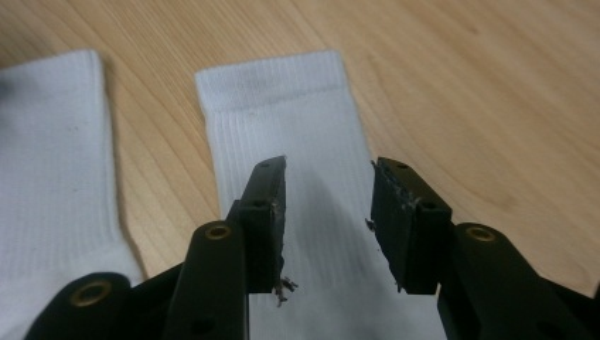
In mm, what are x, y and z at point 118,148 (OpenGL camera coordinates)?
(-85, 10, -143)

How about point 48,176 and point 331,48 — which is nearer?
point 48,176

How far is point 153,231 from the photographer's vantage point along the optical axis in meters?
0.13

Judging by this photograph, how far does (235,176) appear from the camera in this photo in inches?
5.49

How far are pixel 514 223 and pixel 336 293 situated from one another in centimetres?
8.6

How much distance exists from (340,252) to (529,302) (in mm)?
84

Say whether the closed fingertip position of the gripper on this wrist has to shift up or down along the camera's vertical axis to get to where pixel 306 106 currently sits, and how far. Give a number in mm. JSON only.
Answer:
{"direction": "up", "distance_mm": 37}

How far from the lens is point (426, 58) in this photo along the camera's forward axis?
0.16 metres

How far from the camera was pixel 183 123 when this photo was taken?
14.7 centimetres

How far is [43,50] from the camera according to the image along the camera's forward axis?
15.8cm

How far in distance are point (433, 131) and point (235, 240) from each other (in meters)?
0.12

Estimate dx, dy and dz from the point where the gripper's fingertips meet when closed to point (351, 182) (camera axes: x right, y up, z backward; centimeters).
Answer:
(1.5, 0.1, -2.7)

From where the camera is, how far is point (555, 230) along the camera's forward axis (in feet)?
0.44

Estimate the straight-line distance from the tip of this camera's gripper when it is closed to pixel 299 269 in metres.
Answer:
0.04

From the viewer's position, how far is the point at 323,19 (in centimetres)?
16.8

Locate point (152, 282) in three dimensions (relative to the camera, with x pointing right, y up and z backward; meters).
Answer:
(-0.031, -0.024, -0.064)

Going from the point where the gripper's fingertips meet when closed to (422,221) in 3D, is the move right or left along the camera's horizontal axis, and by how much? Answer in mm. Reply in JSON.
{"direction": "right", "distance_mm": 20}

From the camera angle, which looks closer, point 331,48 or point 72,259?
point 72,259

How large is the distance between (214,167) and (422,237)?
9.8 centimetres

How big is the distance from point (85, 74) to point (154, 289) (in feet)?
0.43

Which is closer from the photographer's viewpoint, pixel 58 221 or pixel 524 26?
pixel 58 221

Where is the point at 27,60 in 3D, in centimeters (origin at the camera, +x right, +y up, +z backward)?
(-13.9, 5.6, -15.6)

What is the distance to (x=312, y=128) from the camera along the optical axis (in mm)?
146

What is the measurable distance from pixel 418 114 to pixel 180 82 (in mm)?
119

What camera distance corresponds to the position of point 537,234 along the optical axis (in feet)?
0.44
